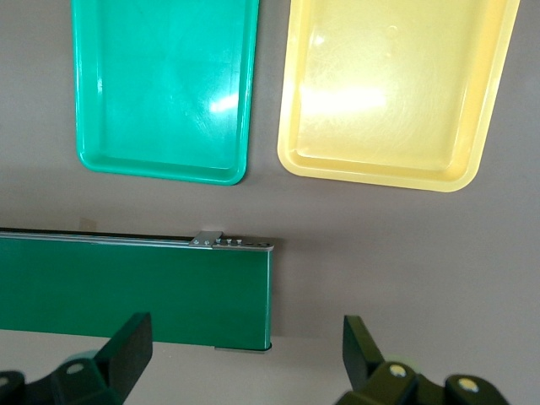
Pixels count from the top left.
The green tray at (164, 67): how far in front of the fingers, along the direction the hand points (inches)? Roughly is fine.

13 inches.

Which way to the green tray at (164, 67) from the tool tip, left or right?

Left.

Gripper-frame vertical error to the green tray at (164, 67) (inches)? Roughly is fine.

9 inches up.

